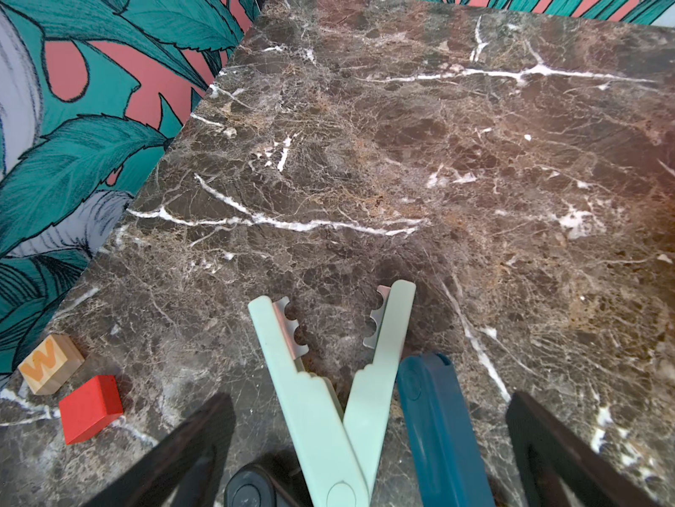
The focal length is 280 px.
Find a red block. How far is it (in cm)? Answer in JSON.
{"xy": [92, 405], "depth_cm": 20.0}
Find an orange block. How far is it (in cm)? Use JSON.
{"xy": [55, 360], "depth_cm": 21.5}
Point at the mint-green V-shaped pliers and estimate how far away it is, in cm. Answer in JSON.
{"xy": [337, 439], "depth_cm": 16.7}
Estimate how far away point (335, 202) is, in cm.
25.9
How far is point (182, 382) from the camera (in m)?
0.214
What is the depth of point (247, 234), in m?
0.256
